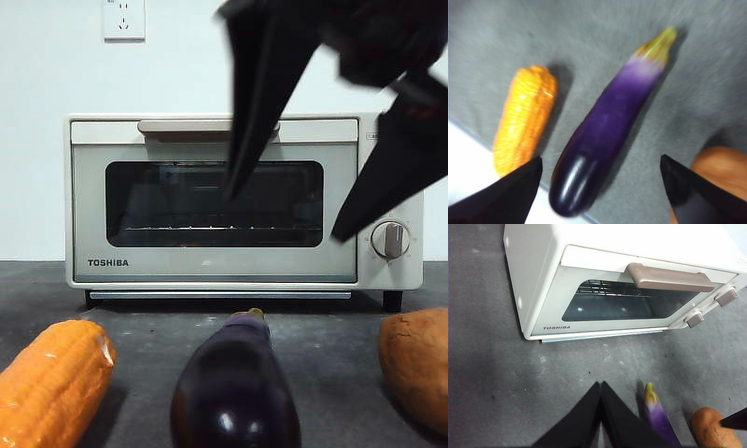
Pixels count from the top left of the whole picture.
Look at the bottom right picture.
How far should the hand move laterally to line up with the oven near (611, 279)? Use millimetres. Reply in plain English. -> To line the gripper up with the oven near (611, 279), it needs to move 11 millimetres to the right.
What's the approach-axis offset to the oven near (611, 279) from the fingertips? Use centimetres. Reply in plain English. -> The forward distance from the fingertips along the approach axis to the oven near (611, 279) is 14.9 centimetres.
